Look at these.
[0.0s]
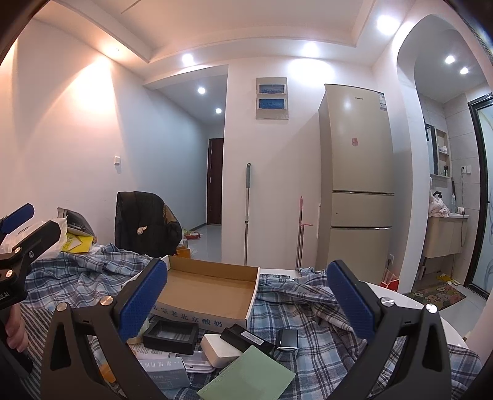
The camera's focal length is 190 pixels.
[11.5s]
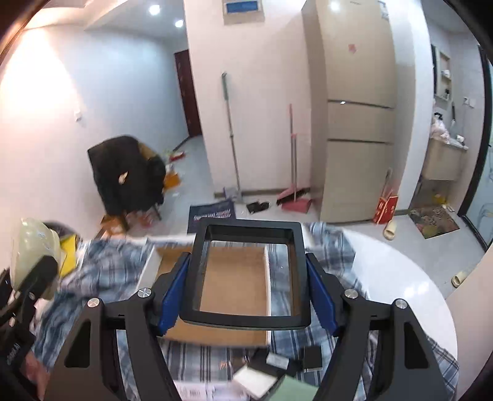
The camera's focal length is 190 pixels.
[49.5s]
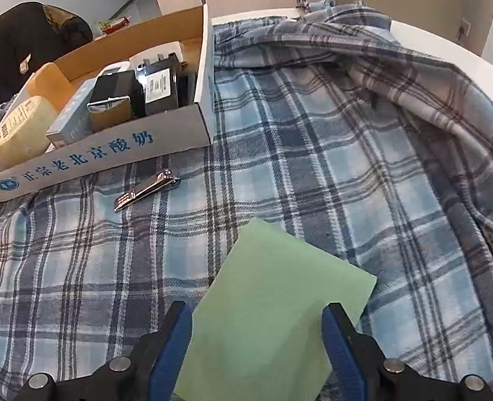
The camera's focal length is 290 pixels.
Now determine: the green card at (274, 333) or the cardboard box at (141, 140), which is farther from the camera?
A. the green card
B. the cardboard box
B. the cardboard box
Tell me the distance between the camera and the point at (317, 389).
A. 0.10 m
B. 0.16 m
A. 0.10 m
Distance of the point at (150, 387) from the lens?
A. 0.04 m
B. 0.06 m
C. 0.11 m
B. 0.06 m
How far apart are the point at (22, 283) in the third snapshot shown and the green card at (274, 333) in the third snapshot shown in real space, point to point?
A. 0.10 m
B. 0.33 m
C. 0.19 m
C. 0.19 m
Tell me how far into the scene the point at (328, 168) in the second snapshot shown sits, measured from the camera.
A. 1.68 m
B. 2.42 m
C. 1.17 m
C. 1.17 m
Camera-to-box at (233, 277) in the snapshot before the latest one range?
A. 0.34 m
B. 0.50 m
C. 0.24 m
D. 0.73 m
A. 0.34 m
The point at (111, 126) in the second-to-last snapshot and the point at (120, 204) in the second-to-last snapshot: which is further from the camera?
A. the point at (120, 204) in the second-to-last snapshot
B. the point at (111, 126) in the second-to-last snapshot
B. the point at (111, 126) in the second-to-last snapshot
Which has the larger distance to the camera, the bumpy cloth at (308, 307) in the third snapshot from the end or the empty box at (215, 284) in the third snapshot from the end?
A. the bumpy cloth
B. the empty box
B. the empty box
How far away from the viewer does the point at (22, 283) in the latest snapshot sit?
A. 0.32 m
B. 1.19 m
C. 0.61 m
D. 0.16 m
D. 0.16 m
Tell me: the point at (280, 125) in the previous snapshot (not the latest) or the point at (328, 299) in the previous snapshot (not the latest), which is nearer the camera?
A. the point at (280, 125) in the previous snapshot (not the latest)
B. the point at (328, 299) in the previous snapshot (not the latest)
B. the point at (328, 299) in the previous snapshot (not the latest)
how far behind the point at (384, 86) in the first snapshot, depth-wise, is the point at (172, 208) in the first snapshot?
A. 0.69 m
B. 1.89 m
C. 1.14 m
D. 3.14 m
B. 1.89 m
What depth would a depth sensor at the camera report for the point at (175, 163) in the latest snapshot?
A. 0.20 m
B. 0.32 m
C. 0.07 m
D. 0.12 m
A. 0.20 m
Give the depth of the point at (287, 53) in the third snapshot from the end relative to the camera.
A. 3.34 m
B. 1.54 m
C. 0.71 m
B. 1.54 m
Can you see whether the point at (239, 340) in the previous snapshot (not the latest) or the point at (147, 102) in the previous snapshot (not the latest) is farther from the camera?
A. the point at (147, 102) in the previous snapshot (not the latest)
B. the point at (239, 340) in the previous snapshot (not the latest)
A. the point at (147, 102) in the previous snapshot (not the latest)
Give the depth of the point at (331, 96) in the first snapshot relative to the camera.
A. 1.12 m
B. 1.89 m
A. 1.12 m
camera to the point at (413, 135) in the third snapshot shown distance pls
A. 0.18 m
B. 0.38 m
A. 0.18 m
